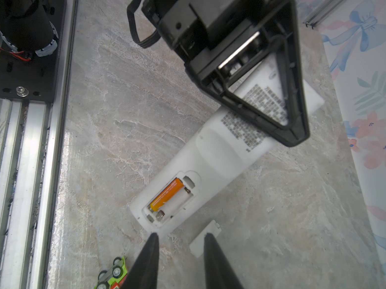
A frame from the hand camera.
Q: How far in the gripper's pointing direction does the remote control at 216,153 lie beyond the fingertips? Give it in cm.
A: 6 cm.
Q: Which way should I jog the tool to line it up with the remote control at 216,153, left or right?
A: Right.
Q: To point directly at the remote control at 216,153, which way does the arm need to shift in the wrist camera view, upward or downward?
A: Up.
